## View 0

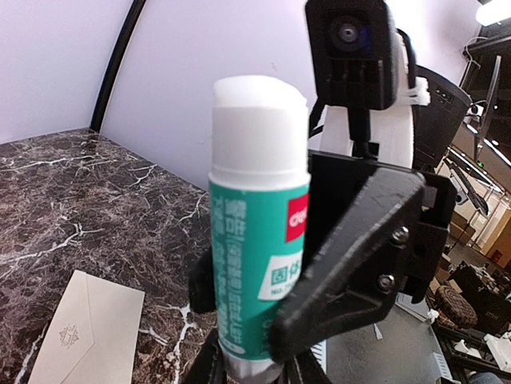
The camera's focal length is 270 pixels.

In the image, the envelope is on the left.
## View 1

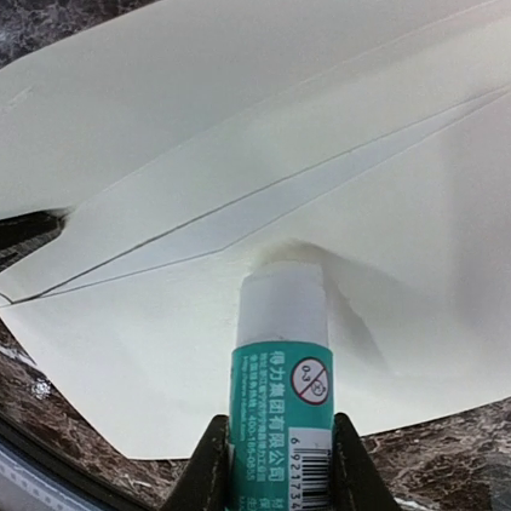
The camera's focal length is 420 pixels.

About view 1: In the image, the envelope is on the right.
